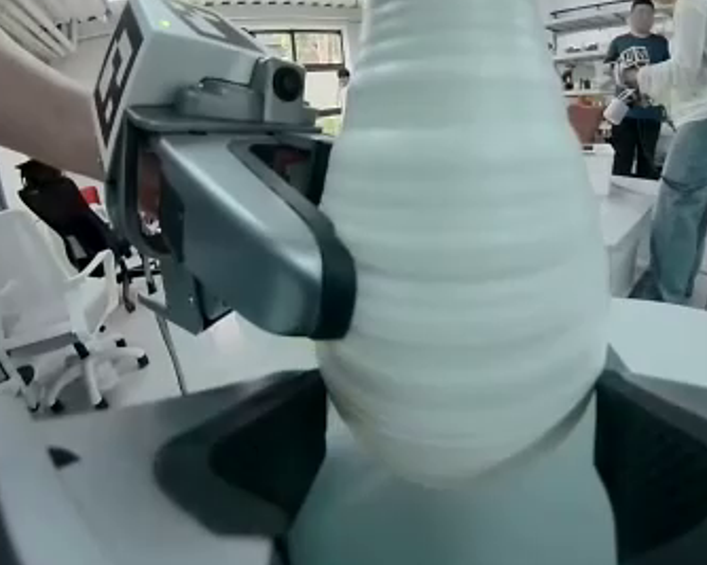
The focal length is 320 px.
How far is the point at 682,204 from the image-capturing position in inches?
26.69

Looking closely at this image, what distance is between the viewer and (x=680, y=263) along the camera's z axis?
0.764 metres

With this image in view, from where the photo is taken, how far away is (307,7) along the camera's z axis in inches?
164.78

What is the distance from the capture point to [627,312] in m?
0.255

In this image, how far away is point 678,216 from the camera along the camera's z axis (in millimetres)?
705

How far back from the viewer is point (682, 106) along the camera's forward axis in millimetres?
569
